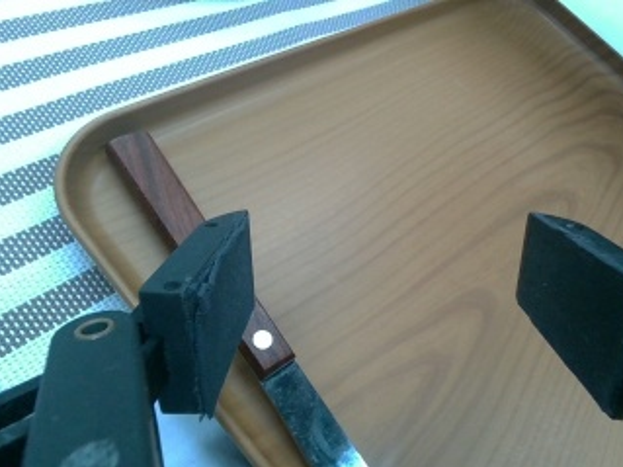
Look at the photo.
Prompt: Kindly provide the distance between the spot at column 0, row 202 and the spot at column 532, row 383. Measure in mm. Roughly is fine. Digits only.
Response: 203

Prompt: The spot at column 502, row 237 or the spot at column 8, row 370: which one is farther away from the camera?
Response: spot at column 502, row 237

Prompt: Estimate the true distance between the spot at column 184, row 370 and the spot at column 86, row 307. Measure in mm. Roughly is fine. Digits only.
Response: 81

Prompt: Along the camera's optical axis, how much farther is the spot at column 86, row 307 than the spot at column 184, row 370 (mm)? Roughly is fine. Digits only.
Response: 65

Prompt: What's the range from the camera to the spot at column 0, row 202 (mm)? Roughly is fine. Digits only.
Response: 147

Prompt: What's the distance to the spot at column 532, row 383 from the camera position (mm)? Roughly is fine. Digits only.
Response: 162

Prompt: i need the depth for the spot at column 94, row 159
Measure in mm. Roughly is fine. Digits only.
Response: 154

